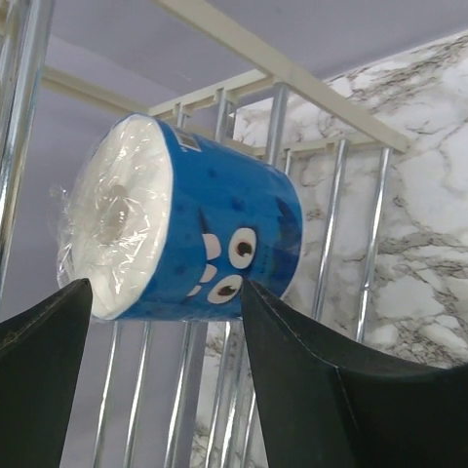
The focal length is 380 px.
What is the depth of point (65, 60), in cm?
46.8
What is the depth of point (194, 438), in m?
0.553
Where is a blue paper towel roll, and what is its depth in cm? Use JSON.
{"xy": [174, 216], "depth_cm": 16.8}
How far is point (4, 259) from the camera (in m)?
0.163
